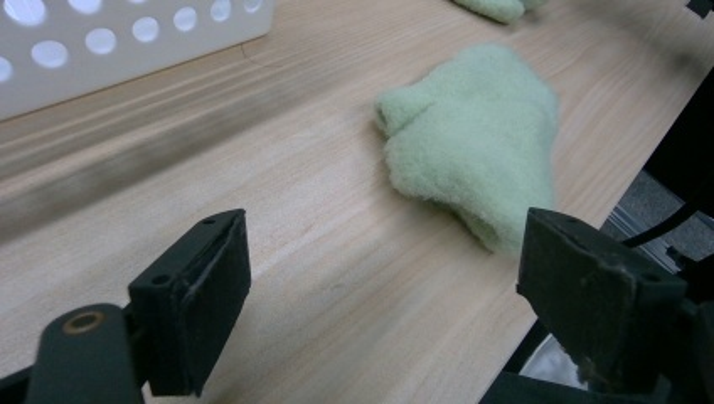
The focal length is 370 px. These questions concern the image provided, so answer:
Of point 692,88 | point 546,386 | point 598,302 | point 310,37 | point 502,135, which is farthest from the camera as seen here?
point 692,88

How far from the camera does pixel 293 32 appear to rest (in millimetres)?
180

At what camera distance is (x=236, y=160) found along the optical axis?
0.448 ft

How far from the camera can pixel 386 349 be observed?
0.389 ft

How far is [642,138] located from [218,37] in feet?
0.804

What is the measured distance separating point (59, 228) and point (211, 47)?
0.090m

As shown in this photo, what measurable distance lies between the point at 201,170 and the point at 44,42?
0.057 meters

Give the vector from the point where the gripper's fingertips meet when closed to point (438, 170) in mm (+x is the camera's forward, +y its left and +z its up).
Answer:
(20, -20, 19)

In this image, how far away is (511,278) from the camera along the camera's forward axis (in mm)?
146

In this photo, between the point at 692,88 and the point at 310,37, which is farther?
the point at 692,88

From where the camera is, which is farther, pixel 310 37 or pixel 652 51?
pixel 652 51

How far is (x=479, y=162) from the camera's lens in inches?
5.23

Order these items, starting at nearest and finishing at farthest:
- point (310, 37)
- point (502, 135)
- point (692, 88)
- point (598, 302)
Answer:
point (598, 302) → point (502, 135) → point (310, 37) → point (692, 88)

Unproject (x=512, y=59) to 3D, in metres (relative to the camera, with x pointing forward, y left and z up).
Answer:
(0.187, -0.080, 0.074)

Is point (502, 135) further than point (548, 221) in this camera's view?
Yes

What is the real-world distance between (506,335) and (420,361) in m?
0.036

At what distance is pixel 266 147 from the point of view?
143mm

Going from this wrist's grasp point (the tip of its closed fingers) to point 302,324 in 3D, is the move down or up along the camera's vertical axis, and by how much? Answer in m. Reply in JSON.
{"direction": "down", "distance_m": 0.031}

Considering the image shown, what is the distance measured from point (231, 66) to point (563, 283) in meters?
0.149

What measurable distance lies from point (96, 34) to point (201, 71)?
0.132ft

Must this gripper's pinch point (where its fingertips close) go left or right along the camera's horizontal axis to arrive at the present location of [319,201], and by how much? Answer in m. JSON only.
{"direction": "left", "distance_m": 0.024}

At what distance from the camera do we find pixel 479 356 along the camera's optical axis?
0.414 feet

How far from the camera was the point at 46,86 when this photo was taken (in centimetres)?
11.9

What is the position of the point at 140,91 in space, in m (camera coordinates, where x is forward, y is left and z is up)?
(0.139, 0.083, 0.042)

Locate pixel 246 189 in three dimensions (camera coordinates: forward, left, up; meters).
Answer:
(0.132, 0.040, 0.005)

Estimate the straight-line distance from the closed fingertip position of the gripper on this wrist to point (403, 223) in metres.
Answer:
0.032

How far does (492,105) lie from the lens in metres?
0.158
